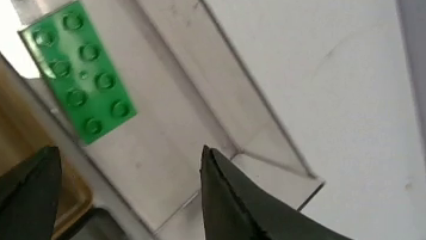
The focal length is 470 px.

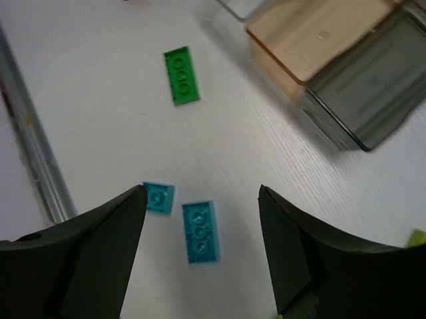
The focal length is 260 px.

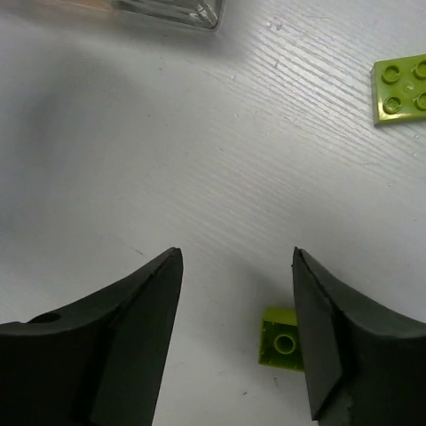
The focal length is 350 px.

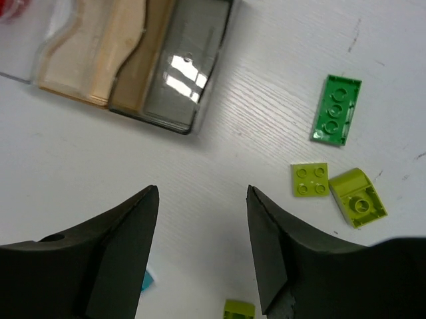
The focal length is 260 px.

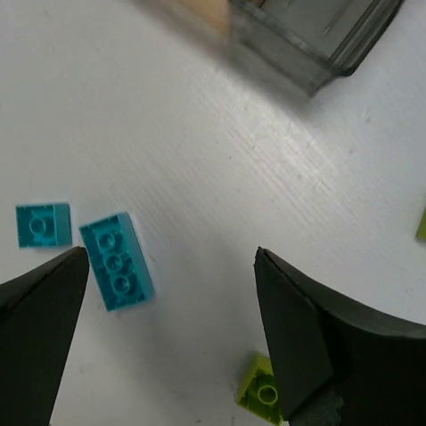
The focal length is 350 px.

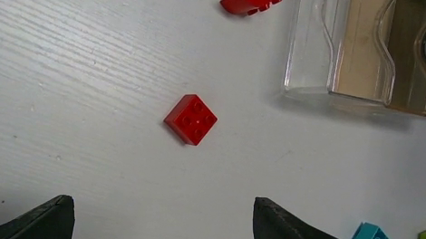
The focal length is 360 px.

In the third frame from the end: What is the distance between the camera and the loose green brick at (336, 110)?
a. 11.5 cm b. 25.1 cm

b

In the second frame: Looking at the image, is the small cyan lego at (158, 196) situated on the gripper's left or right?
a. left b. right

a

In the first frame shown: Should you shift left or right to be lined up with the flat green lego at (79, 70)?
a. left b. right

a

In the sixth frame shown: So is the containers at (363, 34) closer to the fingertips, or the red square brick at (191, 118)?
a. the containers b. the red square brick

b

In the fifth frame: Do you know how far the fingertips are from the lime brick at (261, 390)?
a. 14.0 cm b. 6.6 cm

a

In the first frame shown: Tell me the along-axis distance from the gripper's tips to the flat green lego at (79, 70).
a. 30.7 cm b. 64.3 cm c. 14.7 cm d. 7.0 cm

d

